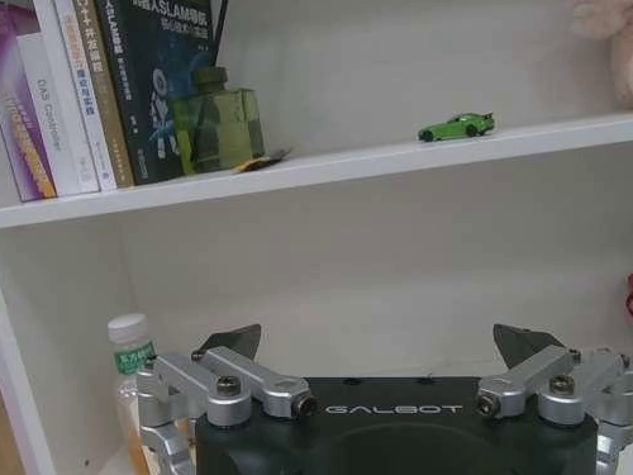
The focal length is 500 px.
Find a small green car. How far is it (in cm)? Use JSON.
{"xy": [458, 128], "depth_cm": 52.4}
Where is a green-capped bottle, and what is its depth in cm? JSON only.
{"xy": [132, 355], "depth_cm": 54.0}
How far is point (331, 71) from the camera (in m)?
0.676
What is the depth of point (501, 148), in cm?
45.0
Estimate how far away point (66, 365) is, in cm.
58.3
